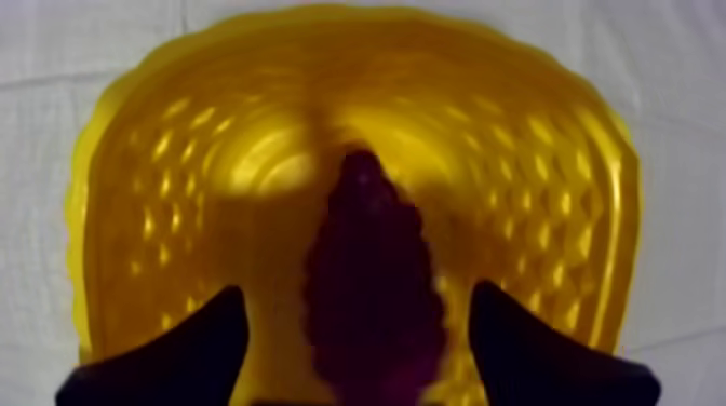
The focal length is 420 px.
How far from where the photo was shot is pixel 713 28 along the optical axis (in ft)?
0.77

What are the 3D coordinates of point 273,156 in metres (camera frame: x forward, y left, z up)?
(0.197, 0.048, 0.023)

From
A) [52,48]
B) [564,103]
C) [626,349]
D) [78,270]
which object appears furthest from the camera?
[626,349]

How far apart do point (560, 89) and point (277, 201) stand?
0.14m

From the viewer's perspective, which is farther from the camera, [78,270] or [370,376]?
[370,376]

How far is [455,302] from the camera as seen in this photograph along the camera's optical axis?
0.716ft

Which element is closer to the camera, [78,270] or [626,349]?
[78,270]

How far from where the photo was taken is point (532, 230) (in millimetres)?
176

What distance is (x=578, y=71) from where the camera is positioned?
0.725ft

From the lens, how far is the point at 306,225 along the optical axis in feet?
0.67

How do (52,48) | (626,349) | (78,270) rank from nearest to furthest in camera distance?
1. (78,270)
2. (52,48)
3. (626,349)

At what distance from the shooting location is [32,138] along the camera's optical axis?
0.591ft

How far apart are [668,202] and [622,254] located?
6.33 inches

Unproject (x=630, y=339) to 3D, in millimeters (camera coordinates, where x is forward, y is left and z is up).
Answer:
(250, -184, -97)

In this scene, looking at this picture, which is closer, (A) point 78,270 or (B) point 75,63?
(A) point 78,270

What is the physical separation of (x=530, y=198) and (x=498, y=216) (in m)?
0.03

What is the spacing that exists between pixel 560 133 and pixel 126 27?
0.22 meters

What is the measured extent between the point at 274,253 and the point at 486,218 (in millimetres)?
106

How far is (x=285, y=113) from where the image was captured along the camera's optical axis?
0.594 ft

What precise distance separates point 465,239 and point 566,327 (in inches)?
2.95

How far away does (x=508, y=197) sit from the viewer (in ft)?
0.61

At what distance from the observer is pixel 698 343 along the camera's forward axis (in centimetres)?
26.6

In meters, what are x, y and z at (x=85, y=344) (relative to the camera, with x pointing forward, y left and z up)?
(0.096, 0.084, -0.041)
